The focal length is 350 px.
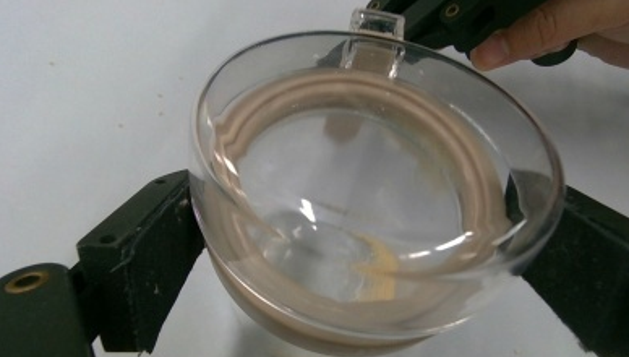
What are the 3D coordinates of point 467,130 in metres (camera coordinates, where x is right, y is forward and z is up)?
(0.039, 0.089, 0.012)

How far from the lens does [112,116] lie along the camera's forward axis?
8.02 inches

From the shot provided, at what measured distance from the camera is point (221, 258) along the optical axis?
0.240ft

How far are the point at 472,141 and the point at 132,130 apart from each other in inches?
7.21

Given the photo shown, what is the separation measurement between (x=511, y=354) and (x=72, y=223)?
217 millimetres

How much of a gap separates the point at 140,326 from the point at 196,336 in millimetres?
91

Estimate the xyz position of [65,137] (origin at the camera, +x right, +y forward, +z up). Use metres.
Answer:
(-0.137, 0.193, 0.023)

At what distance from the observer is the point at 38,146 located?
0.188m

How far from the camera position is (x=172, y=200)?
81 mm

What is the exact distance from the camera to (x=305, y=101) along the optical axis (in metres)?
0.091

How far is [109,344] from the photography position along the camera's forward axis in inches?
2.70

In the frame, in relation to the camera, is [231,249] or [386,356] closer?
[231,249]

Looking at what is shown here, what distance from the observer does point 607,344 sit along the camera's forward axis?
0.070 meters

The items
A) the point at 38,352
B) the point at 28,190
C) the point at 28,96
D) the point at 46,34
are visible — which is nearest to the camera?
the point at 38,352

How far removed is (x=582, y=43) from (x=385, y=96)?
0.523 ft

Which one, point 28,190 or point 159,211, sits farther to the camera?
point 28,190

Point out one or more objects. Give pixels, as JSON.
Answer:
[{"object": "jar", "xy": [367, 189]}]

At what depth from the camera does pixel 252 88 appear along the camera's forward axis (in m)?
0.087
